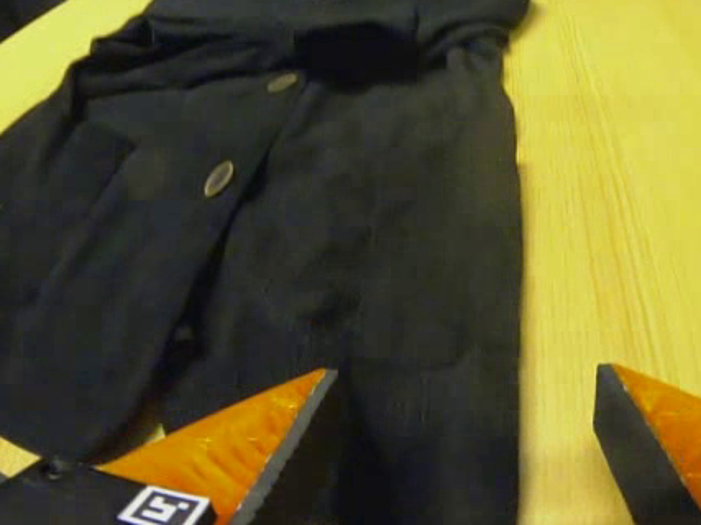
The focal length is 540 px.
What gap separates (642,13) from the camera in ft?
1.471

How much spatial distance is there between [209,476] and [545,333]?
16.3cm

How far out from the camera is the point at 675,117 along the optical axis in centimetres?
32.4

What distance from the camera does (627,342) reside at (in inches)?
8.28

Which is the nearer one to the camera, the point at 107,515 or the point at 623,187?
the point at 107,515

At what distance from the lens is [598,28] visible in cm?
42.9

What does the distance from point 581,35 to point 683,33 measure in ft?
0.390

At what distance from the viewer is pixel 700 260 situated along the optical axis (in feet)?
0.765

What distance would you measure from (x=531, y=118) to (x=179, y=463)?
0.321 m

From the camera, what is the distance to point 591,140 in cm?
31.4

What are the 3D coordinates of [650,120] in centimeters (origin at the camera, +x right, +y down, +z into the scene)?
(20.9, -11.0, 32.4)

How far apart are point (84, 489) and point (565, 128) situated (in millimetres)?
343

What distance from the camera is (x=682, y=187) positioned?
0.895ft

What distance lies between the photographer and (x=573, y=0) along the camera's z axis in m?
0.480

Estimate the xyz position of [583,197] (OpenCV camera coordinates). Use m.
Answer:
(0.128, -0.039, 0.277)

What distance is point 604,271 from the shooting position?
0.782ft

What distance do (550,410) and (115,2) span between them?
0.699 m

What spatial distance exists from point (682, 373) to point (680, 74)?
31.8 cm

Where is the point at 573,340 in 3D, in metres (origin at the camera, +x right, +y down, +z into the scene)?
(0.093, 0.040, 0.215)
